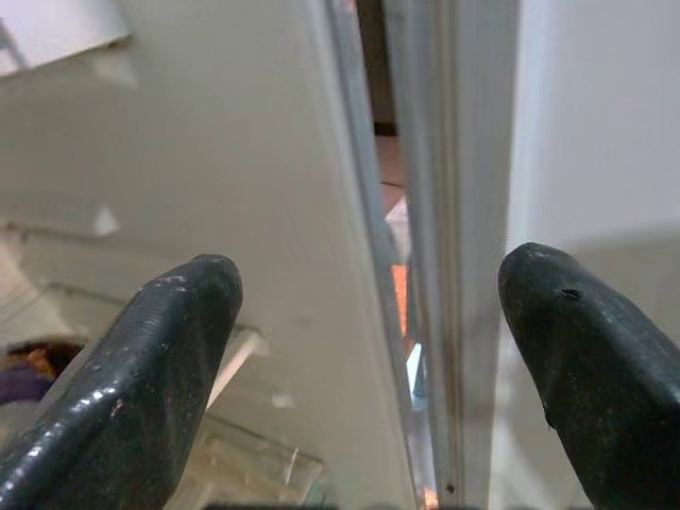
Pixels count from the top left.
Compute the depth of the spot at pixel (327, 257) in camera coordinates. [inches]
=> 8.8in
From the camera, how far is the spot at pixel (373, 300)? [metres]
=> 0.234m
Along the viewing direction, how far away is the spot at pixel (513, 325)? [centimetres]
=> 9.4cm
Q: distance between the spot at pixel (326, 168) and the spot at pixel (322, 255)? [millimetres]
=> 52mm
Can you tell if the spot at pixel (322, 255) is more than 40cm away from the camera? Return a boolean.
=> false
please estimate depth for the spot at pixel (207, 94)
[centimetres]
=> 18.2cm
